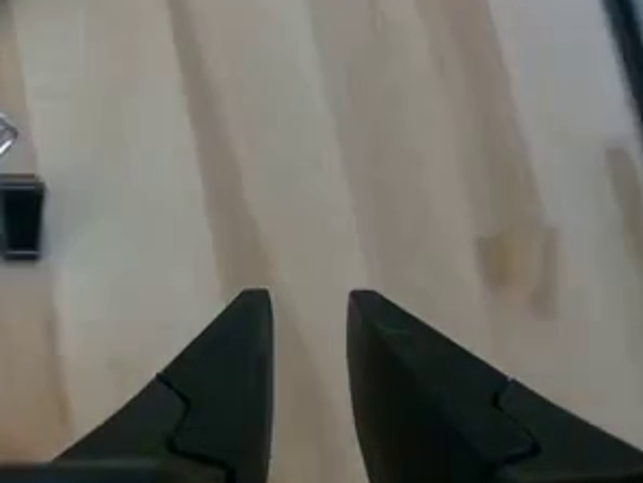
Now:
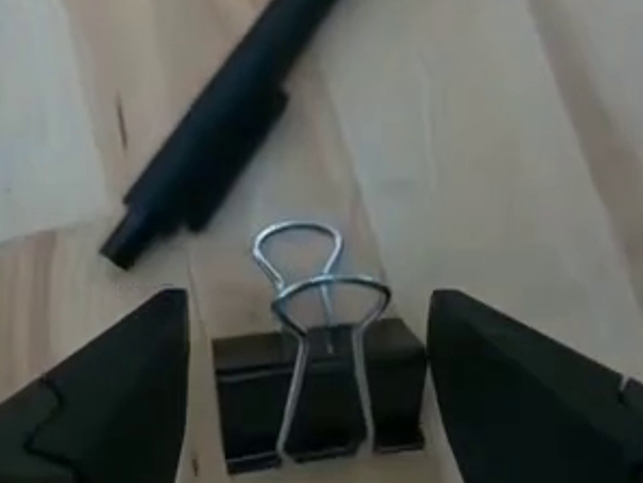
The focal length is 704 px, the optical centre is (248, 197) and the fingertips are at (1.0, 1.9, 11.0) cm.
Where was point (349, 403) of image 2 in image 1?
out of view
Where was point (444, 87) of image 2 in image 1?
[97, 34]
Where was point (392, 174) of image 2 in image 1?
[51, 84]
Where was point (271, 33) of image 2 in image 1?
out of view
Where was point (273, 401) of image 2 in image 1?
out of view
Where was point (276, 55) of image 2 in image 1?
out of view
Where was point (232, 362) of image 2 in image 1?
out of view
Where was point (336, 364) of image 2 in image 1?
out of view
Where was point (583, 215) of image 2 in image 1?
[177, 136]
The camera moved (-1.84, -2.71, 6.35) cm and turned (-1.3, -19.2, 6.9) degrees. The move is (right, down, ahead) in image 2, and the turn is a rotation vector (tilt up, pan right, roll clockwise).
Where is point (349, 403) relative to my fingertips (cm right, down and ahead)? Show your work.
Same point in image 1: out of view, so can't triangulate
Depth by eye ≈ 11.1 cm
Right of the camera = (x - centre x) * depth / focal length = (349 - 248) * 11.1 / 704 = 1.6 cm
Down from the camera = (y - centre y) * depth / focal length = (403 - 197) * 11.1 / 704 = 3.2 cm
From the fingertips = (right, down, depth) - fingertips = (1.6, 3.2, 11.1) - (1.0, 1.9, 11.0) = (0.6, 1.3, 0.1) cm
Would closing now pinch that exact spot? maybe
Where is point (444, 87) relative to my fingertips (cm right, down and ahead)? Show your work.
Same point in image 1: (97, 34)
Lens distortion: small
With the camera's turn undone = (97, 34) rotated by (1.3, 19.2, -6.9) degrees = (316, 25)
Parallax in x = 316 - 444 = -128 px
Pixels from centre = 316 - 248 = 68 px
Depth = (focal length * move right - pixels from centre * move ahead) / parallax = (704 * (-1.84) - 68 * 6.35) / (-128) = (-1295.36 - 431.8) / (-128) = -1727.16 / (-128) = 13.5 cm
Right of the camera = (x - centre x) * depth / focal length = (444 - 248) * 13.5 / 704 = 3.8 cm
Down from the camera = (y - centre y) * depth / focal length = (87 - 197) * 13.5 / 704 = -2.1 cm
From the fingertips = (right, down, depth) - fingertips = (3.8, -2.1, 13.5) - (1.0, 1.9, 11.0) = (2.8, -4.0, 2.5) cm
Would closing now pinch that exact spot? no
